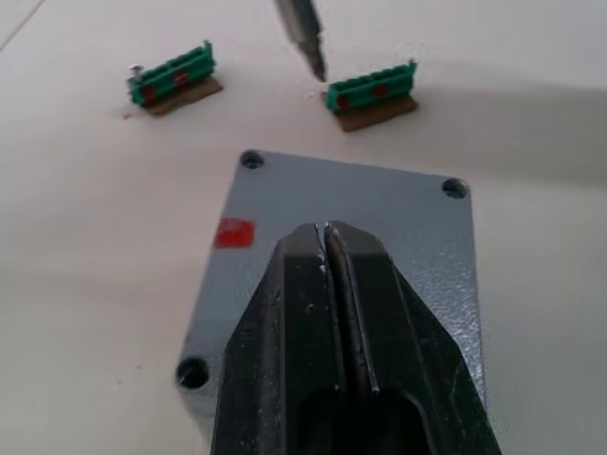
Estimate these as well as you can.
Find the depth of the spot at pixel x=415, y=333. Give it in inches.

2.7

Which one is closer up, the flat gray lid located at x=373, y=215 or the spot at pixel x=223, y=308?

spot at pixel x=223, y=308

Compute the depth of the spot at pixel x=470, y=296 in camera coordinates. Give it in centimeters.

11.3

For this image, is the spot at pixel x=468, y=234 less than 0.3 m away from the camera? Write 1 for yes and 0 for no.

1

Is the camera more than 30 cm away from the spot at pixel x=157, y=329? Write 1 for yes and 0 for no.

0

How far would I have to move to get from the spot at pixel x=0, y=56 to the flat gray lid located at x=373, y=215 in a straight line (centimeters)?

21.6

